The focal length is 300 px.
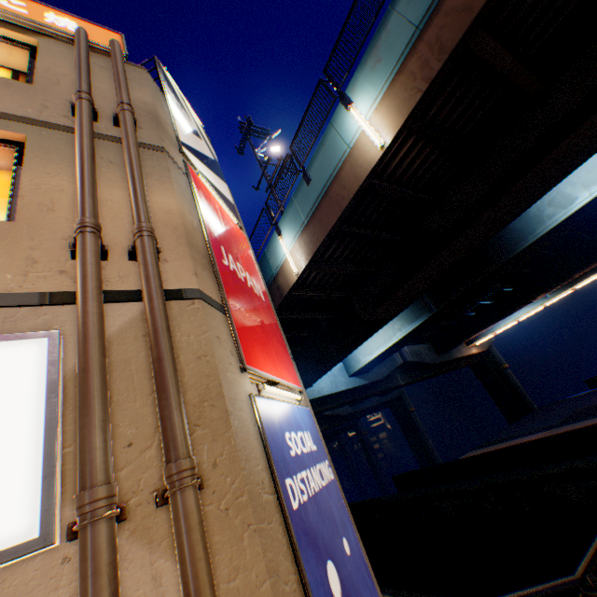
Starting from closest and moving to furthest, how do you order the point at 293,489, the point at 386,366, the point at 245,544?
1. the point at 245,544
2. the point at 293,489
3. the point at 386,366

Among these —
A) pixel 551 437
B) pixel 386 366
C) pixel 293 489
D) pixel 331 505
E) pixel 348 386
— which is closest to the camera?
pixel 293 489

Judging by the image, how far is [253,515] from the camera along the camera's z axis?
2.57 meters

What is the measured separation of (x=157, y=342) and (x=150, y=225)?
1523mm

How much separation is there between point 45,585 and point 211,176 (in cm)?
734

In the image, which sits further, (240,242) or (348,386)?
(348,386)

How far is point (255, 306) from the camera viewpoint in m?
5.59

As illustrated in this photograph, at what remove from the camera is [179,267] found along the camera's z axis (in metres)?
3.76

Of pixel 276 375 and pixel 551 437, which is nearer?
pixel 276 375

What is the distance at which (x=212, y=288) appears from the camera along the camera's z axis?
4.12m

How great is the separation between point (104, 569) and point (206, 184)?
250 inches

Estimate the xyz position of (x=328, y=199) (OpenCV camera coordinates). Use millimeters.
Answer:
(951, -3115, 9359)

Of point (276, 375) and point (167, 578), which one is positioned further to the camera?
point (276, 375)

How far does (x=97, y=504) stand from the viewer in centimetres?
191

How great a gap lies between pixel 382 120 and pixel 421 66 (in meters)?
1.27

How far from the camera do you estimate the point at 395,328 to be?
18.3 metres

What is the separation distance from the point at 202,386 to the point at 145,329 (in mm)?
850

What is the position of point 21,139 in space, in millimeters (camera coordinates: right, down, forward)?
(-3656, -2102, 3945)

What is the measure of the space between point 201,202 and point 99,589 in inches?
200

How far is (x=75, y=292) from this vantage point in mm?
3016

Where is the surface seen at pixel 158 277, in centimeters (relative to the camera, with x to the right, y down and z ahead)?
(-146, -22, 311)

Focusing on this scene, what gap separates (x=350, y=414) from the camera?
1554 inches

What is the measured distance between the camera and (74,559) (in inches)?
78.4
